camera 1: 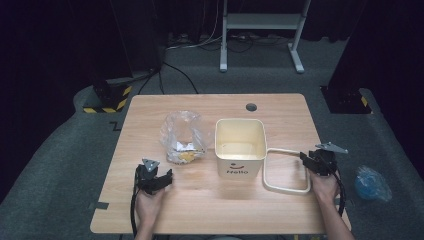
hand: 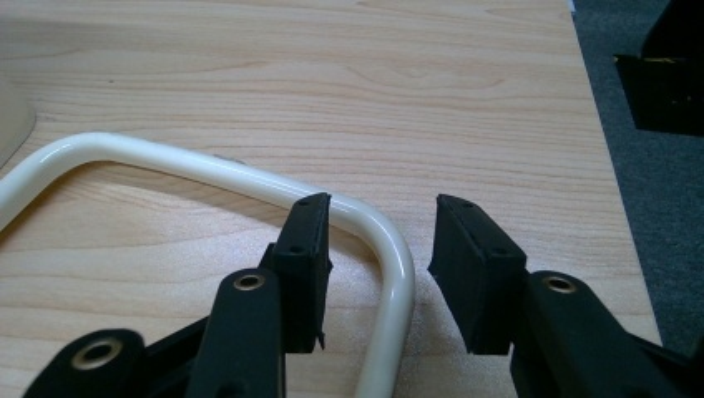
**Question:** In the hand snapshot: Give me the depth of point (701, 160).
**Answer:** ~94 centimetres

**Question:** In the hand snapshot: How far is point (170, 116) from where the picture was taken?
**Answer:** ~17 centimetres

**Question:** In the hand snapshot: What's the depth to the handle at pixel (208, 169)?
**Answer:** ~14 centimetres

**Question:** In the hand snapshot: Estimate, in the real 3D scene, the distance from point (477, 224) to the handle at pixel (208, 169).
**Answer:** ~10 centimetres

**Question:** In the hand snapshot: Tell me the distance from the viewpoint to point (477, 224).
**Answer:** ~8 centimetres

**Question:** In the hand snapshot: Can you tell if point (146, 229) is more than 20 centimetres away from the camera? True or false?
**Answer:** False

